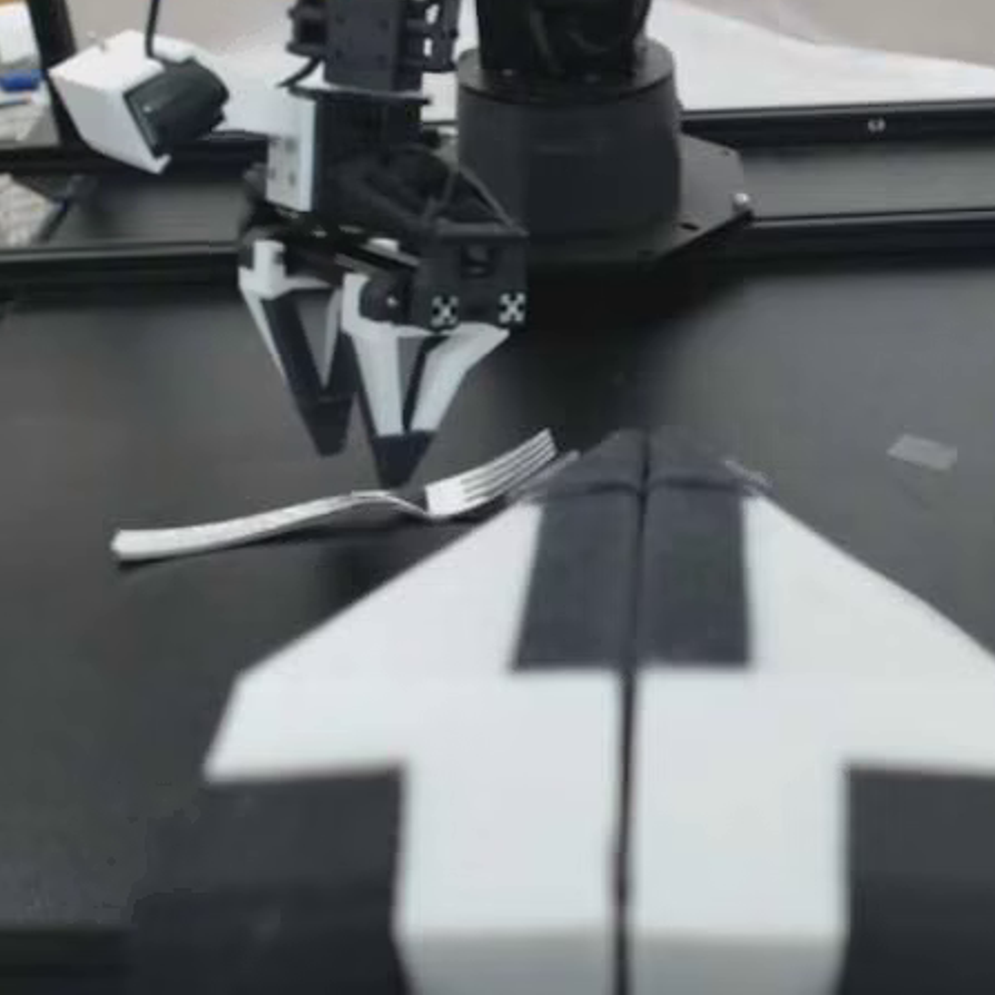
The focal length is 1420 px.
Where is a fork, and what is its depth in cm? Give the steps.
Position in the image: (461, 495)
Opposite edges: (128, 562), (553, 462)
Span in pixels = sqrt((553 - 128)^2 + (562 - 462)^2) = 437 px
Physical span: about 18.9 cm
Depth = focal length * physical span / span in pixels = 1420 * 18.9 / 437 = 61.4 cm
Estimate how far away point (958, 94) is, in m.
1.079
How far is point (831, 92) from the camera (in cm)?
110.4
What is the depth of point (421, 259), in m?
0.540
